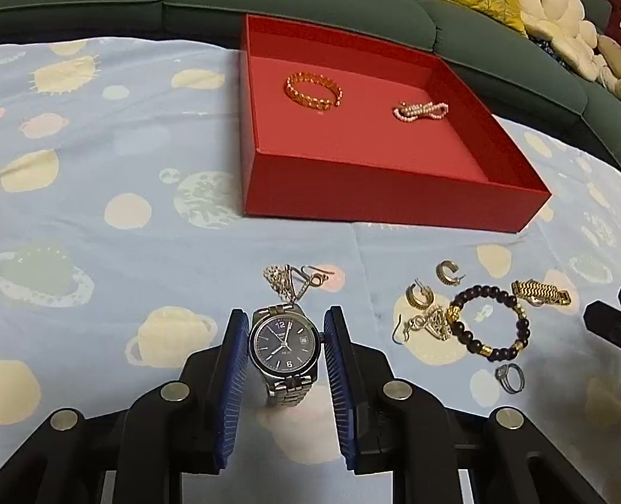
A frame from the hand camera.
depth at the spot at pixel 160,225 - 204 millimetres.
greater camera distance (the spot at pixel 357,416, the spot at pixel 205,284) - The spot at pixel 205,284.
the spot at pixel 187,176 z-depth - 233 millimetres.
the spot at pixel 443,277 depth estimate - 233 millimetres.
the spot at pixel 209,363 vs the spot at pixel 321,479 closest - The spot at pixel 209,363.
